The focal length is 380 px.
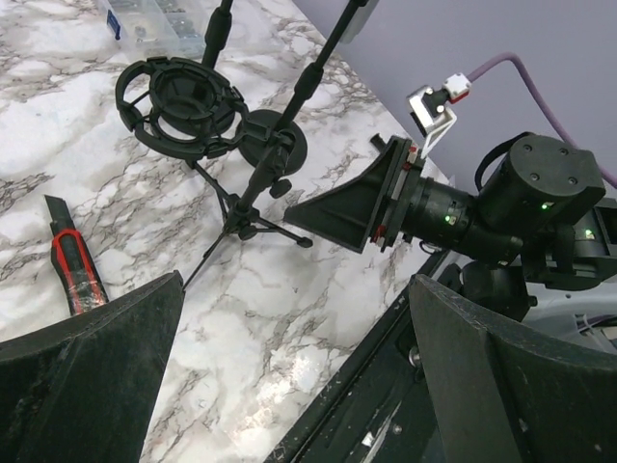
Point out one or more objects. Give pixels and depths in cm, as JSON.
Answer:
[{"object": "box cutter", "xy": [72, 271], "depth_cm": 36.2}]

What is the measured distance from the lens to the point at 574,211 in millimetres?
291

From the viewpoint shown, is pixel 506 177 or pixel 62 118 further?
pixel 62 118

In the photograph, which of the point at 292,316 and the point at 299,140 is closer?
the point at 292,316

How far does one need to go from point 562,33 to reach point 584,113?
4.90 inches

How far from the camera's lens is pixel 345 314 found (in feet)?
1.642

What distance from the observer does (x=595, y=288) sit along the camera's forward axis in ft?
1.379

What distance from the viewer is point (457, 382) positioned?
0.101m

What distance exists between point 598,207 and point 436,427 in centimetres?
33.0

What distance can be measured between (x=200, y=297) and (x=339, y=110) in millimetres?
419

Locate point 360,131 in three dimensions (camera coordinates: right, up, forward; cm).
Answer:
(8.7, 18.5, 66.9)

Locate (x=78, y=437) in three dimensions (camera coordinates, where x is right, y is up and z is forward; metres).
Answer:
(-0.052, -0.045, 0.084)

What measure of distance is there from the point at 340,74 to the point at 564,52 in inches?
14.10

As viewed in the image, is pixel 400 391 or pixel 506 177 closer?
pixel 506 177

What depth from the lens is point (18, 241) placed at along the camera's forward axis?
366 mm

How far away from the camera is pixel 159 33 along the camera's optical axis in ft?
1.793

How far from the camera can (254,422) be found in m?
0.396

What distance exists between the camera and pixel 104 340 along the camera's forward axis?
0.309ft
